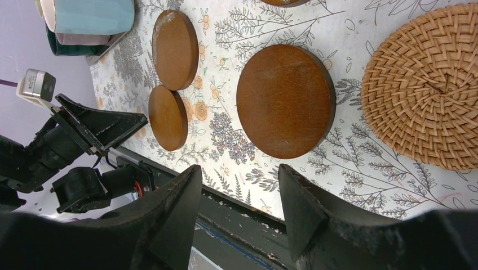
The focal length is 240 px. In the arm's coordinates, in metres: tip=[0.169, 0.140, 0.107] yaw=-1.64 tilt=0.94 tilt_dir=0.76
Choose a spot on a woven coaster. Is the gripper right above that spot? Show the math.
Woven coaster: pixel (420, 84)
Going straight down, the gripper lands at: (317, 136)
Offset right in the picture ≈ 0.066 m
Offset up in the picture ≈ 0.047 m
Picture right, in the arm's axes = (cos(yaw), sin(yaw)) = (cos(-1.64), sin(-1.64)) = (-0.069, -0.998)
Picture up, in the arm's axes = (-sin(yaw), cos(yaw)) = (0.998, -0.069)
Move = offset right × picture right + offset up × picture up = 0.066 × (-0.069, -0.998) + 0.047 × (0.998, -0.069) = (0.042, -0.069) m
New position = tip + move = (0.169, 0.140) + (0.042, -0.069) = (0.211, 0.071) m
Distance to move = √(0.042² + (-0.069)²) = 0.081 m
Lined up (within 0.02 m)? 0.081 ≥ 0.02, so no
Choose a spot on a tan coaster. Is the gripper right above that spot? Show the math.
Tan coaster: pixel (286, 106)
Going straight down, the gripper lands at: (317, 136)
Offset right in the picture ≈ -0.034 m
Offset up in the picture ≈ 0.022 m
Picture right, in the arm's axes = (cos(yaw), sin(yaw)) = (cos(-1.64), sin(-1.64)) = (-0.069, -0.998)
Picture up, in the arm's axes = (-sin(yaw), cos(yaw)) = (0.998, -0.069)
Move = offset right × picture right + offset up × picture up = -0.034 × (-0.069, -0.998) + 0.022 × (0.998, -0.069) = (0.024, 0.032) m
New position = tip + move = (0.169, 0.140) + (0.024, 0.032) = (0.193, 0.172) m
Distance to move = √(0.024² + 0.032²) = 0.040 m
Lined up (within 0.02 m)? 0.040 ≥ 0.02, so no
